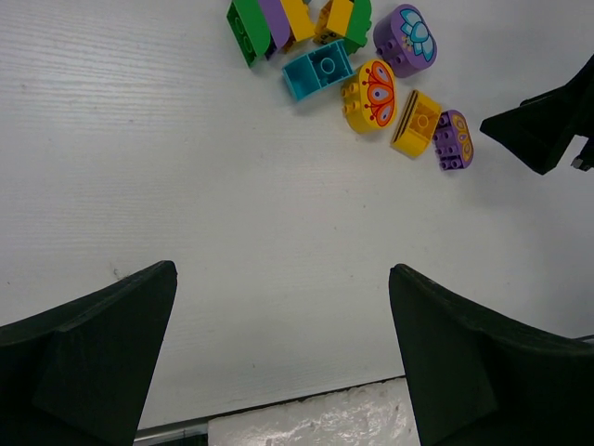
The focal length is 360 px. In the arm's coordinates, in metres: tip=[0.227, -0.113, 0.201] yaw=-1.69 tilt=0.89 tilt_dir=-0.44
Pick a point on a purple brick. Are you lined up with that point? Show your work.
Purple brick: pixel (403, 37)
Going straight down, the gripper lands at: (210, 237)
Error right in the image ≈ 0.172 m
Error up in the image ≈ 0.187 m
Image right, in the arm's axes = (cos(yaw), sin(yaw)) = (cos(-1.69), sin(-1.69)) = (-0.119, -0.993)
Image up, in the arm's axes = (-sin(yaw), cos(yaw)) = (0.993, -0.119)
Move = error right × image right + error up × image up = 0.172 × (-0.119, -0.993) + 0.187 × (0.993, -0.119) = (0.165, -0.193) m
Goal = tip + move = (0.227, -0.113) + (0.165, -0.193) = (0.392, -0.306) m
Length of the move = √(0.165² + (-0.193)²) = 0.254 m
Lined up (within 0.02 m)? 0.254 ≥ 0.02, so no
